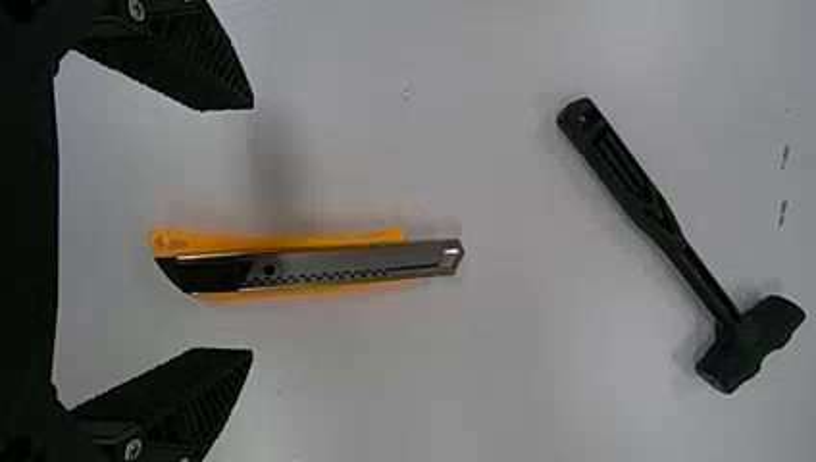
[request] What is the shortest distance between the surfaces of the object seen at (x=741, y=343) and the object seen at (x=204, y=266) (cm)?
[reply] 8.5cm
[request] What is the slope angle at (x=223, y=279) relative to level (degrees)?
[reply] 3°
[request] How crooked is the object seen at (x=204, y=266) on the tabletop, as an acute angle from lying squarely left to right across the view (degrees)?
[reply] 1°
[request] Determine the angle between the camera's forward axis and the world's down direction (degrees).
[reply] 12°
